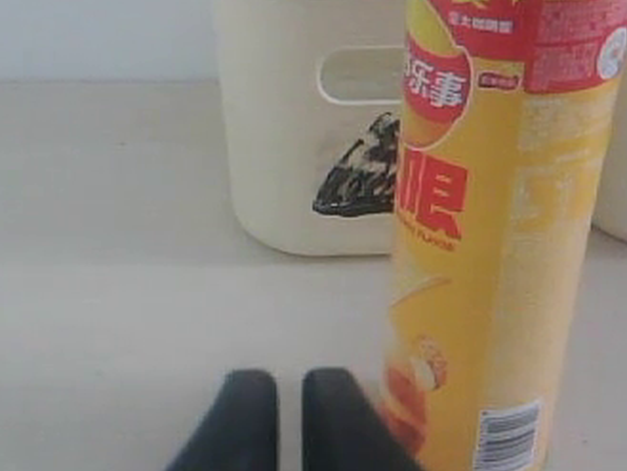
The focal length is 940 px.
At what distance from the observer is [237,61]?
431mm

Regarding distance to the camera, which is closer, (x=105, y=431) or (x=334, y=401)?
(x=334, y=401)

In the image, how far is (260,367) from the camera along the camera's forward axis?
0.412 metres

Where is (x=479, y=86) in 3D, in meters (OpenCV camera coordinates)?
(0.045, -0.041, 0.256)

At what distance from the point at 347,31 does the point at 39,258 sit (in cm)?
20.1

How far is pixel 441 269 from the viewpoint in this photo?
11.69 inches

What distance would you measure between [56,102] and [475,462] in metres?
0.431

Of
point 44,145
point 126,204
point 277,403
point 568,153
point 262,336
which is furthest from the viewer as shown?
point 44,145

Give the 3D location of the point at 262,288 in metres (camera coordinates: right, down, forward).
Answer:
(-0.025, 0.026, 0.462)

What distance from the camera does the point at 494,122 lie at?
0.856 feet

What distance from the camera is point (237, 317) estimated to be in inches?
17.40

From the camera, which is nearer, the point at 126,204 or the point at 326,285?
the point at 326,285

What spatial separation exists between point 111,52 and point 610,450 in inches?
17.65

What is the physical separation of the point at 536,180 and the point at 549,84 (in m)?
0.030

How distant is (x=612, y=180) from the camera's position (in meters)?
0.482

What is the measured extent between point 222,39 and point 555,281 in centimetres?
21.2

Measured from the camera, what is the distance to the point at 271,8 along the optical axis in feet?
1.312

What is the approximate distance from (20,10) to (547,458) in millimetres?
473

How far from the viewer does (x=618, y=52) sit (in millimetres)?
255

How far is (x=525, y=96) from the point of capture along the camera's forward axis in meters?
0.254

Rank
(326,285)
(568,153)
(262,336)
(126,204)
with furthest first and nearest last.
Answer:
(126,204)
(326,285)
(262,336)
(568,153)

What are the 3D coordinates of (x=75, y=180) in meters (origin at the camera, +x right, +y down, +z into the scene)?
(-0.142, -0.033, 0.554)

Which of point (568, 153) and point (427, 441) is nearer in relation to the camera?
point (568, 153)
